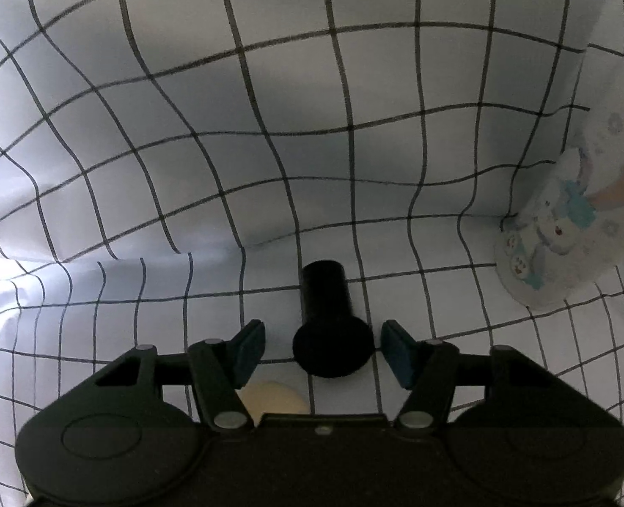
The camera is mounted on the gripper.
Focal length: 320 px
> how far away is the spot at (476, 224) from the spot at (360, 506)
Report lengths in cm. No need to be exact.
17 centimeters
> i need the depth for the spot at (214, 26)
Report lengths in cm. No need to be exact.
10 centimeters
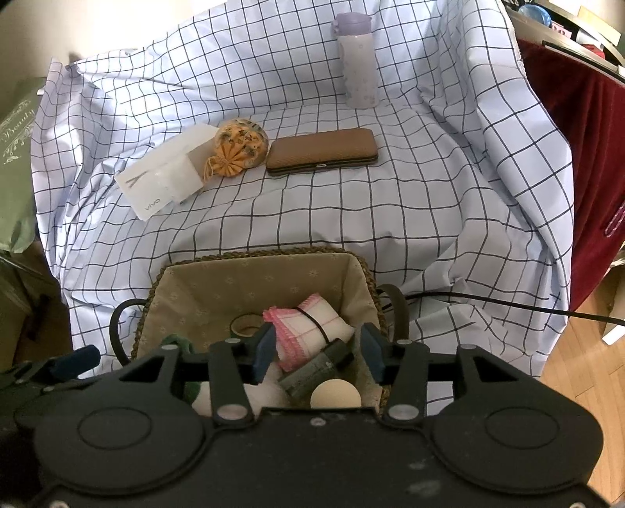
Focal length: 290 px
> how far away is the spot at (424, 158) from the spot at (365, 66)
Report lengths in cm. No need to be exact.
22 centimeters
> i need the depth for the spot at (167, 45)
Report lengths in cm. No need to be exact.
41 centimeters
